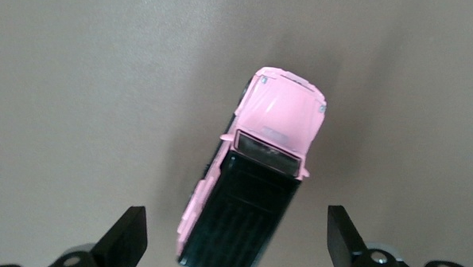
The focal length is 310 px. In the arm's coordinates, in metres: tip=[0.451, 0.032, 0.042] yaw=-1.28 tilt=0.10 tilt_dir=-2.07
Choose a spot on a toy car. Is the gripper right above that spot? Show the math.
Toy car: at (253, 182)
Where the gripper would land: (237, 212)
Gap right in the picture ≈ 0.009 m
Gap up in the picture ≈ 0.016 m
Picture right, in the arm's axes = (cos(yaw), sin(yaw)) = (cos(-1.28), sin(-1.28)) = (0.287, -0.958)
Picture up, in the arm's axes = (-sin(yaw), cos(yaw)) = (0.958, 0.287)
Move = gap right × picture right + gap up × picture up = 0.009 × (0.287, -0.958) + 0.016 × (0.958, 0.287) = (0.018, -0.004) m
Target = tip + move = (0.451, 0.032) + (0.018, -0.004) = (0.469, 0.028) m
Distance to move = √(0.018² + (-0.004)²) = 0.018 m
Lined up (within 0.02 m)? 0.018 < 0.02, so yes
